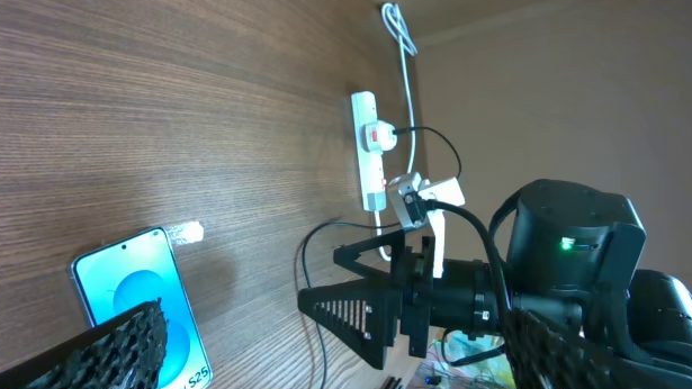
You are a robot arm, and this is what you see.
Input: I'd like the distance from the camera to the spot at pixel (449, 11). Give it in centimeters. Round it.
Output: 85
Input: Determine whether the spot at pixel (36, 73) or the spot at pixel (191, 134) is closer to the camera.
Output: spot at pixel (36, 73)
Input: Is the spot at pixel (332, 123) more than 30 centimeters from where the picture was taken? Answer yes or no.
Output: Yes
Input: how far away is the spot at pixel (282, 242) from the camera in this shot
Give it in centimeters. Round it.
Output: 43
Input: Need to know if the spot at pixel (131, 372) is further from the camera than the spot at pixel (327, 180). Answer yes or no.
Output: No
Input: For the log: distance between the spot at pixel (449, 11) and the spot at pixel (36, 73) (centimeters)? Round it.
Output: 84
